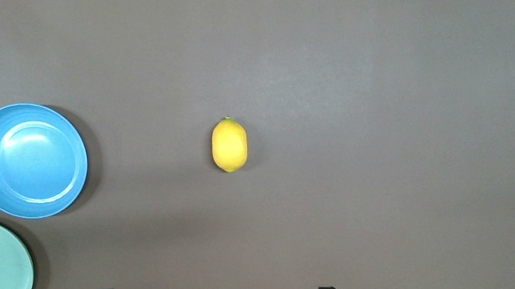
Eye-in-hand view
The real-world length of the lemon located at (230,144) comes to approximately 9.1 cm.
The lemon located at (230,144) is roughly 5.9 cm across.
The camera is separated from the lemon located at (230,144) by 55.1 cm.
